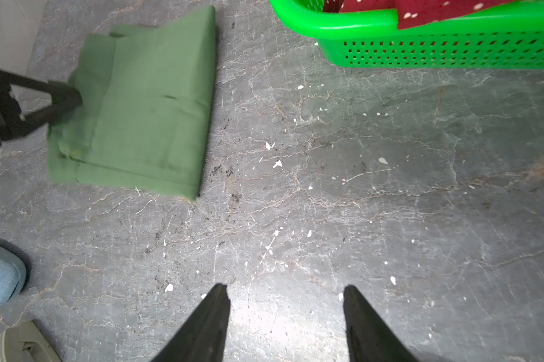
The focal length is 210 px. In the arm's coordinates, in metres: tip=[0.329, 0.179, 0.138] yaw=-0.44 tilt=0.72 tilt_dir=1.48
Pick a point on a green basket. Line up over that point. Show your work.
Green basket: at (531, 40)
Where the gripper would land: (324, 254)
Gap right in the picture ≈ 0.158 m
Gap up in the picture ≈ 0.147 m
Picture right, in the arm's axes = (cos(yaw), sin(yaw)) = (cos(-0.44), sin(-0.44)) = (0.905, -0.426)
Picture up, in the arm's axes = (-sin(yaw), cos(yaw)) = (0.426, 0.905)
Move = gap right × picture right + gap up × picture up = 0.158 × (0.905, -0.426) + 0.147 × (0.426, 0.905) = (0.206, 0.066) m
New position = tip + move = (0.329, 0.179) + (0.206, 0.066) = (0.535, 0.245) m
Length of the move = √(0.206² + 0.066²) = 0.216 m
Lined up before moving (within 0.02 m)? 0.216 ≥ 0.02, so no
